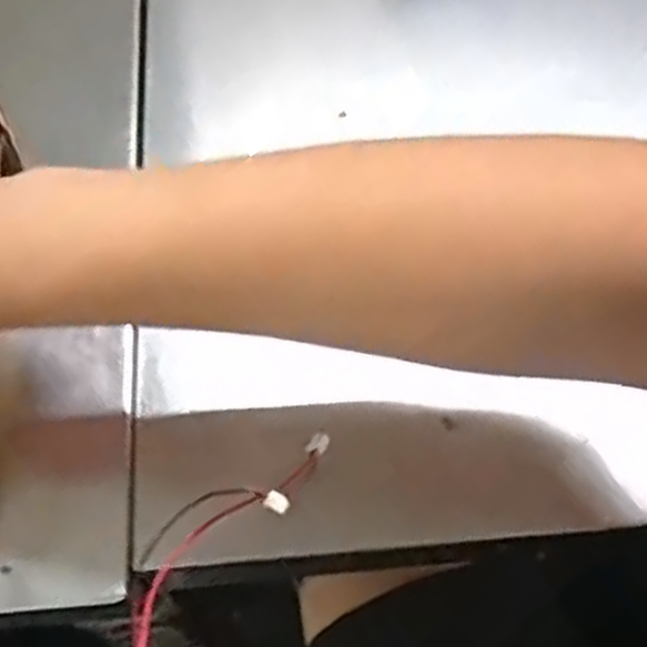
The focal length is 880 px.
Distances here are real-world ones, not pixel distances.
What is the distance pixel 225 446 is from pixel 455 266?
0.252 metres

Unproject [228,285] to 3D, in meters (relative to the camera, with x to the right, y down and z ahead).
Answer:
(-0.033, -0.013, 0.310)

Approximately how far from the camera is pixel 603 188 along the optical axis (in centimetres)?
27.7

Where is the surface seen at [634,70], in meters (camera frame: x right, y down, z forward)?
(0.196, -0.160, 0.552)

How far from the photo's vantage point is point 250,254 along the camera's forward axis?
1.006 ft

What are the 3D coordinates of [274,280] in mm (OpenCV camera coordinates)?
(-17, -15, 309)

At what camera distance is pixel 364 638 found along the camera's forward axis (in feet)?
1.567

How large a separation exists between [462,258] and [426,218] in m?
0.018

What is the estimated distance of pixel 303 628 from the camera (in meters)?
0.484

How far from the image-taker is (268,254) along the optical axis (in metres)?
0.307

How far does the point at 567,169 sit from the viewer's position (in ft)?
0.925

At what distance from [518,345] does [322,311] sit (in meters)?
0.069

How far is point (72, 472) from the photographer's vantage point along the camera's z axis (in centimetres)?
46.5

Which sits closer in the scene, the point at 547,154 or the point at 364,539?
the point at 547,154

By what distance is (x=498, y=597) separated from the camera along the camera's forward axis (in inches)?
17.95

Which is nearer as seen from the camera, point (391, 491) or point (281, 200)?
point (281, 200)

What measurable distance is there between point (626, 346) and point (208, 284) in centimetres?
14.3

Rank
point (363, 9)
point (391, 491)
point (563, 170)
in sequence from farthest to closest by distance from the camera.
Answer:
point (363, 9) > point (391, 491) > point (563, 170)

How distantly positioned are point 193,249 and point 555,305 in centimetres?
12.4

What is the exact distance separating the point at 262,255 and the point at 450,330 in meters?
0.070

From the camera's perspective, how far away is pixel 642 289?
0.901 ft

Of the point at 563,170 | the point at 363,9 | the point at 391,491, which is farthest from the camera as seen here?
the point at 363,9

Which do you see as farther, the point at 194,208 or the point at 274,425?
the point at 274,425
